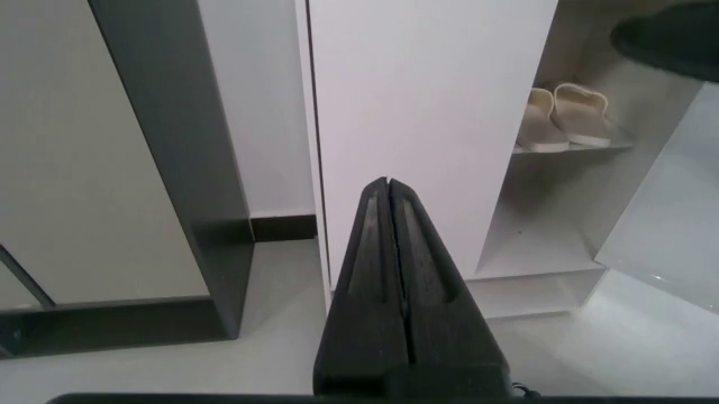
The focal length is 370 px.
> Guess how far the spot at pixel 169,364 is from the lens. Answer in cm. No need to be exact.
56
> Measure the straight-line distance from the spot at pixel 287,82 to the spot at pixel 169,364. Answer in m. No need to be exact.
0.47
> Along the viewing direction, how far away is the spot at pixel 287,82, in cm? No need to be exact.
57
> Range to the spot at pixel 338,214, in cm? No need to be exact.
44
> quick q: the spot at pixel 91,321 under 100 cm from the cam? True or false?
true
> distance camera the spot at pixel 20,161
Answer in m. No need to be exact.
0.35
